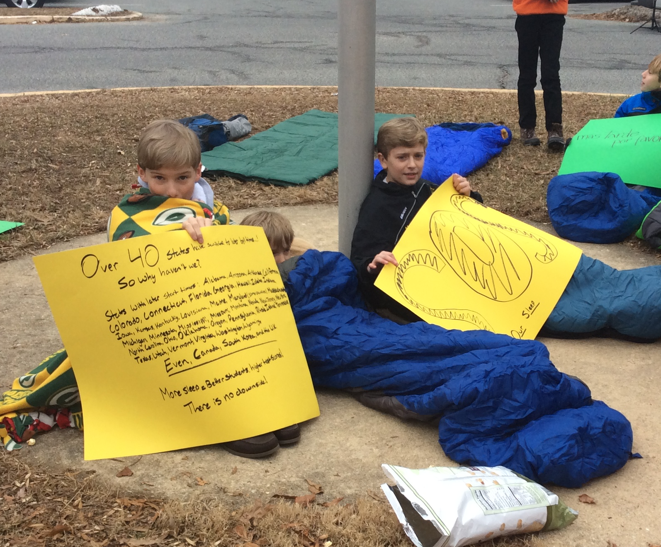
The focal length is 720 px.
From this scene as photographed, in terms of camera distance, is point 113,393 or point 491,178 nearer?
point 113,393

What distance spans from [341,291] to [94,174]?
10.4 feet

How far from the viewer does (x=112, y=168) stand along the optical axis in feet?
18.6

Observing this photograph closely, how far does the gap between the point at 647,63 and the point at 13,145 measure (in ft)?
29.2

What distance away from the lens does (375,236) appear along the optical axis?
3354 millimetres

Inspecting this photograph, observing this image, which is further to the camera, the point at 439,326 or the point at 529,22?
the point at 529,22

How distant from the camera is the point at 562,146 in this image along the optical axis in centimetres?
607

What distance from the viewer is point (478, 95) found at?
8.06 m

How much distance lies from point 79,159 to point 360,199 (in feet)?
10.7

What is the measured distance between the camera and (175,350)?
2.47m

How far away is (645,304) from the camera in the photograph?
10.3 feet

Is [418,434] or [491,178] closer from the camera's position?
[418,434]

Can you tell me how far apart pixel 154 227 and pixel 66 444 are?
0.83 m

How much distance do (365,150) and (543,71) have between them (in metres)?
3.19

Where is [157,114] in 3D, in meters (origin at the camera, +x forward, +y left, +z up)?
(7.09, 1.69, 1.56)

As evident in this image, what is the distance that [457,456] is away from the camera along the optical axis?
7.97 feet

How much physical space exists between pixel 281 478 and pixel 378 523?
0.39m

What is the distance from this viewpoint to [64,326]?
2.43 m

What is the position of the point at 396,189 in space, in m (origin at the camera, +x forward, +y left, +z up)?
(3.43, -0.31, 0.40)

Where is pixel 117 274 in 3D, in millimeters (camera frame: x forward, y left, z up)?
(2457, 722, -4)

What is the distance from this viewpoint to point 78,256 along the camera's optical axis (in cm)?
243

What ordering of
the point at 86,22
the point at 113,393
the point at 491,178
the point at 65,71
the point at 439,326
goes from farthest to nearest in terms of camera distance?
the point at 86,22 > the point at 65,71 > the point at 491,178 > the point at 439,326 > the point at 113,393

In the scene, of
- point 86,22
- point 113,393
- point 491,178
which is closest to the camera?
point 113,393
